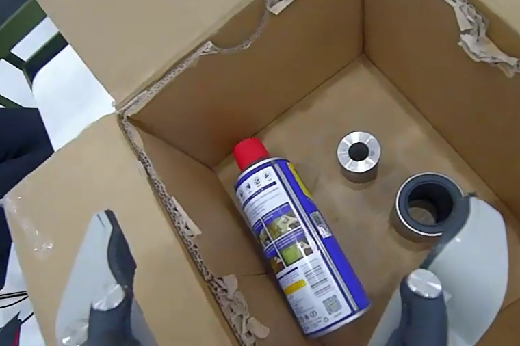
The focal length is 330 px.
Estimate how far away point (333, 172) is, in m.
0.348
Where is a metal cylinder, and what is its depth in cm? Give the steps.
Pixel: (358, 151)
Endpoints: (337, 156), (380, 156)
Span in pixels = 380 - 337 = 43 px
Actual span ~ 3.8 cm
Distance = focal length * actual span / span in pixels = 330 * 3.8 / 43 = 29.2 cm
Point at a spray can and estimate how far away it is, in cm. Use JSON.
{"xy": [319, 282], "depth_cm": 26.7}
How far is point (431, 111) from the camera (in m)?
0.313
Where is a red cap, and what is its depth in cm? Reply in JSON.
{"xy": [249, 151], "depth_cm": 32.3}
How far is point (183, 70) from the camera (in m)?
0.241
